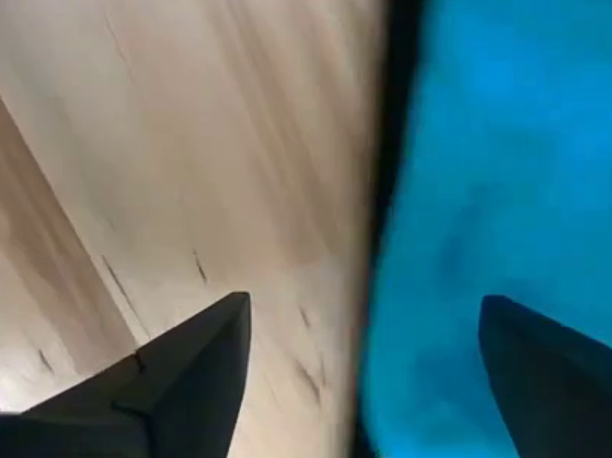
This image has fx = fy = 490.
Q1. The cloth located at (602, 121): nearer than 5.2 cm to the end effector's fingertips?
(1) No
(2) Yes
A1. 1

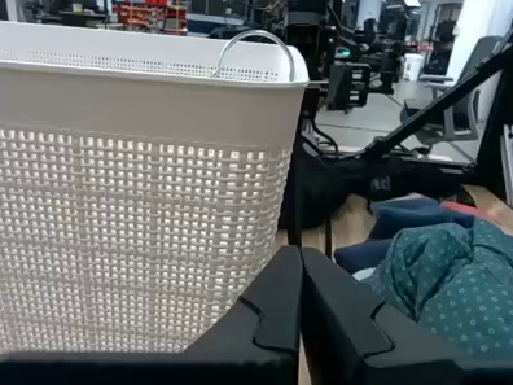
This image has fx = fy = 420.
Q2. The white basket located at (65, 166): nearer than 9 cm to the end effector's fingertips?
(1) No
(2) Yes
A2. 1

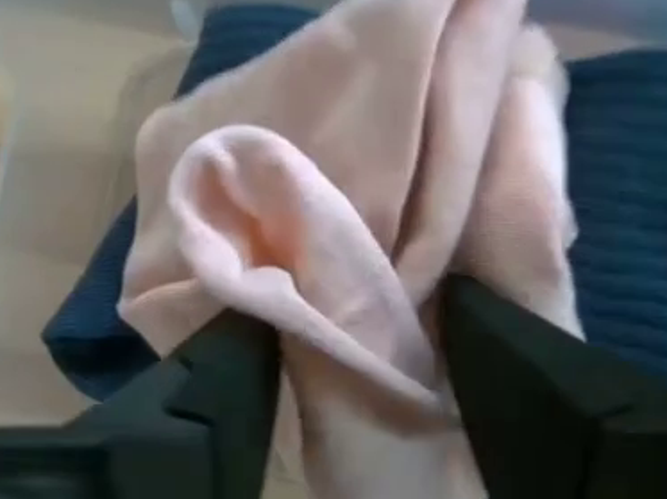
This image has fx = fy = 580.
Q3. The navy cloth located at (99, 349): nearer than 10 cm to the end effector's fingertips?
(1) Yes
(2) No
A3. 1

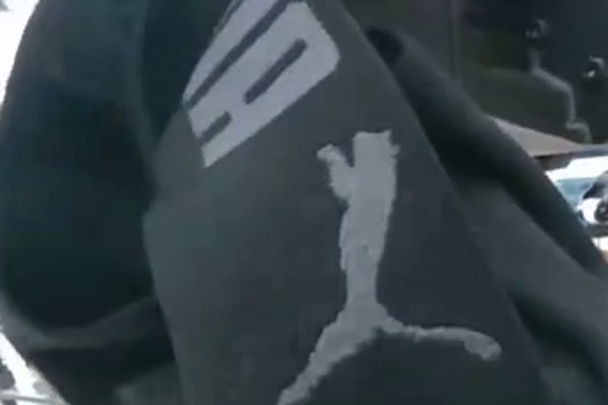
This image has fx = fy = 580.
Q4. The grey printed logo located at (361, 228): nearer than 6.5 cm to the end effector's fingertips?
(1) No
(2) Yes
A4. 2

